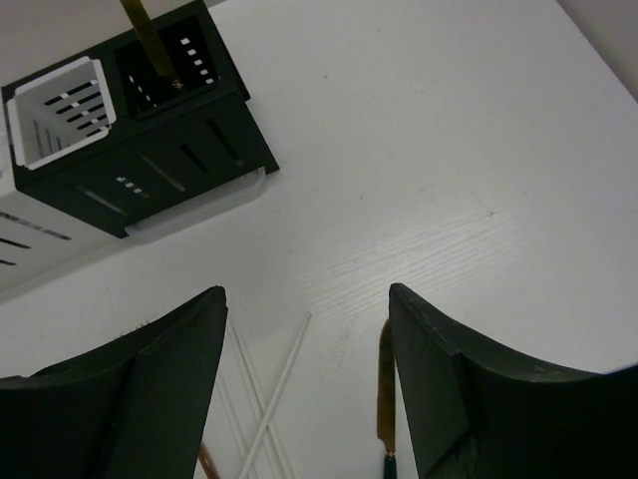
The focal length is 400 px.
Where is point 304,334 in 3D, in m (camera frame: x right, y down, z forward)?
(-0.015, 0.085, 0.362)

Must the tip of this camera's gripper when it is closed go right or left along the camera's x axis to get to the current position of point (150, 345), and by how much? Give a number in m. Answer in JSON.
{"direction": "left", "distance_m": 0.033}

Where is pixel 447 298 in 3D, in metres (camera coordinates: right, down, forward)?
(0.113, 0.051, 0.352)

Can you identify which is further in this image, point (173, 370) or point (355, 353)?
point (355, 353)

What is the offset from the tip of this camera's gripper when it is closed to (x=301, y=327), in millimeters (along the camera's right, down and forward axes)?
(-13, 60, 215)

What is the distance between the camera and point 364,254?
0.38 m

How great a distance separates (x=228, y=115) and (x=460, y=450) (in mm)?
295

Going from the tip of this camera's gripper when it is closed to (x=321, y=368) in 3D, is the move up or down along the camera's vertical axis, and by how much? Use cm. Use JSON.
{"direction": "down", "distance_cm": 9.3}

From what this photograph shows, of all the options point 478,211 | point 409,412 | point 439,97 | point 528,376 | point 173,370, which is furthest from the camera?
point 439,97

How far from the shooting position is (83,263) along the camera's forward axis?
0.42 m

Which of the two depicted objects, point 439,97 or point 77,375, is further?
point 439,97

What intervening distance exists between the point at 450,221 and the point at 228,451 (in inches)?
11.37

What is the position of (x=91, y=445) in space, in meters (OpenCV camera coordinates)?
(-0.037, 0.033, 0.063)

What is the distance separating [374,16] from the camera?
457mm

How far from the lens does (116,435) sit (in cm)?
7.0

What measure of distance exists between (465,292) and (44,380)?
0.34 metres

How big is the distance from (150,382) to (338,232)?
1.016 ft

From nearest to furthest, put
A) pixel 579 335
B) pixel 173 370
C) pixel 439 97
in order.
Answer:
pixel 173 370 < pixel 579 335 < pixel 439 97

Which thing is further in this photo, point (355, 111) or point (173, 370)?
point (355, 111)

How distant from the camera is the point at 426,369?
0.317 feet

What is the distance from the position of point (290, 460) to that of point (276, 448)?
15 mm

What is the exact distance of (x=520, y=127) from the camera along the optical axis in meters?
0.39

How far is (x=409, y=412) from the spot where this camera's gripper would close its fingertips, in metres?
0.06

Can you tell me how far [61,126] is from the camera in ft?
1.19

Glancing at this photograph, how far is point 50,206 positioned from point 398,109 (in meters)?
0.34

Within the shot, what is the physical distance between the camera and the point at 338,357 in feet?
1.15

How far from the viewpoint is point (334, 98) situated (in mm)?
432
